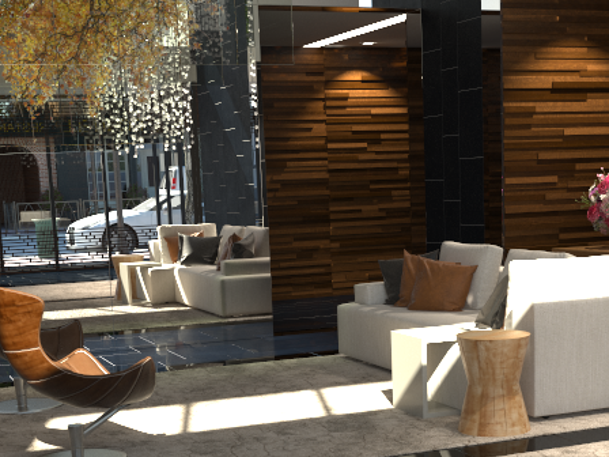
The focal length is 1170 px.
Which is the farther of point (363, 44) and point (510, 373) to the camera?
point (363, 44)

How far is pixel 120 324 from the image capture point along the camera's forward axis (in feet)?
32.2

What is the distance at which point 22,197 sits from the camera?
375 inches

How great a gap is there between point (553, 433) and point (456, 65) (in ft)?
15.8

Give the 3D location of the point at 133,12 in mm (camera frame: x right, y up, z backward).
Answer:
(-1235, 1538, -8886)

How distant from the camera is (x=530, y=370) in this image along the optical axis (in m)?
6.30

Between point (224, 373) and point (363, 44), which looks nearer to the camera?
point (224, 373)

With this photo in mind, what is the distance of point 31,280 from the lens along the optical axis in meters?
9.55

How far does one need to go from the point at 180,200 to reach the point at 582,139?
337cm

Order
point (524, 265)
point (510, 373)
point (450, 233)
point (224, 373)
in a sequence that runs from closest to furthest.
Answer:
point (510, 373), point (524, 265), point (224, 373), point (450, 233)

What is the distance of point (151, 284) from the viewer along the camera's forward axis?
9.91 metres

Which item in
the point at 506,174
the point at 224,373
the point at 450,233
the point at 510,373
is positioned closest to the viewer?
the point at 510,373

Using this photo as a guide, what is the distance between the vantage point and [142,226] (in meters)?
9.87

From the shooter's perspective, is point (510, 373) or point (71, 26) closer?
point (510, 373)

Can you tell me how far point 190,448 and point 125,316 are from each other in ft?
12.9

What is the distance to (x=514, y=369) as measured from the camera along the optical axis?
6.03 metres

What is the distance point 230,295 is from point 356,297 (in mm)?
1746

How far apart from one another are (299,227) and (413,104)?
299cm

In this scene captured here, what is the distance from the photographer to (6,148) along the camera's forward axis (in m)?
9.47

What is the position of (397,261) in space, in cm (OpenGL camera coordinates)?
(68, -25, -863)

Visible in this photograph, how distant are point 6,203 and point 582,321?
5.02 meters

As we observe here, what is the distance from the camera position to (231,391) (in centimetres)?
765

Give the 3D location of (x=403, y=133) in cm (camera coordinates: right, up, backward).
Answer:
(115, 108, -1393)
